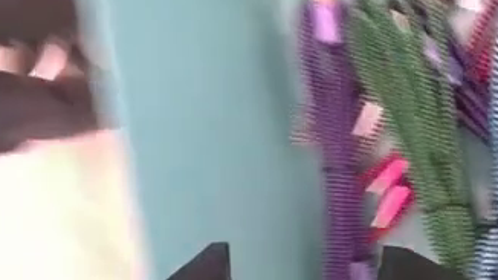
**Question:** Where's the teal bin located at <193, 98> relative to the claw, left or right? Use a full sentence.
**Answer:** For alignment with the teal bin located at <193, 98>, the direction of travel is left.

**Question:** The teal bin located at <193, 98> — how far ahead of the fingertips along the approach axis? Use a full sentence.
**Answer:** In the pointing direction, the distance still to close between the jaws and the teal bin located at <193, 98> is 11.1 centimetres.

